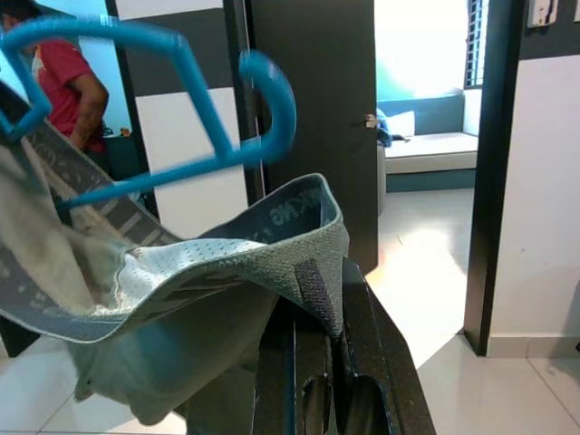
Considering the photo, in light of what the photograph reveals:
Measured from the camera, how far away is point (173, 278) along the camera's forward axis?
7.2cm

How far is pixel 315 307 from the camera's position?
6.9cm

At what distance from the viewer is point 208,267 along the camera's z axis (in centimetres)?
7.0

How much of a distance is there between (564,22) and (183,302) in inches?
47.56

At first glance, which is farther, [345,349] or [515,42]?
[515,42]

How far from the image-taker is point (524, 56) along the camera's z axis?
95.4cm

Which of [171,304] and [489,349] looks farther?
[489,349]

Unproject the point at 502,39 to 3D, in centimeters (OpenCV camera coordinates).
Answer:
(57.1, -46.2, 98.4)

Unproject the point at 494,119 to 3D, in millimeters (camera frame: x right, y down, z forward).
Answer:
(586, -264, 1050)

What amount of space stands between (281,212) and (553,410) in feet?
4.082

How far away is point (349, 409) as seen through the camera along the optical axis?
2.60 inches

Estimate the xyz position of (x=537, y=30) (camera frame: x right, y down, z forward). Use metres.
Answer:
(0.630, -0.460, 0.933)

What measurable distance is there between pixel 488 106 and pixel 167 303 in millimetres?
1210

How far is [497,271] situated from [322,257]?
1.231 metres

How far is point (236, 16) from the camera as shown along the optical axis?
1017 millimetres

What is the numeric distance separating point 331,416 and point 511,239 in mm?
1205

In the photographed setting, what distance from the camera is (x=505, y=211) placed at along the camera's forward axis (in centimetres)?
106.4

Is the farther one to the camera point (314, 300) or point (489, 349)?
point (489, 349)

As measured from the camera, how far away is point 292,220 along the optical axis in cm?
11.9

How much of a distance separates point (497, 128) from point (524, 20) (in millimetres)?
271

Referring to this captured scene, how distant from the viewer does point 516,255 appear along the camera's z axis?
1.092 m
